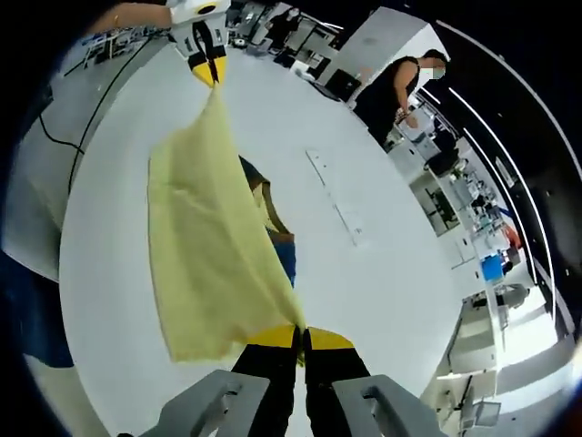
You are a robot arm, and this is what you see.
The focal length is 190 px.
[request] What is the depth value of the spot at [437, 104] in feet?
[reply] 11.7 ft.
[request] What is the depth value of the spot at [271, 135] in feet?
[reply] 1.5 ft.
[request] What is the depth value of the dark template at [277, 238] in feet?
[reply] 1.0 ft.
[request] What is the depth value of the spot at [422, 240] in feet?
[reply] 2.1 ft.
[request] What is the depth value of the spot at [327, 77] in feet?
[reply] 7.0 ft.
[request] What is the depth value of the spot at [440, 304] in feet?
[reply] 1.7 ft.
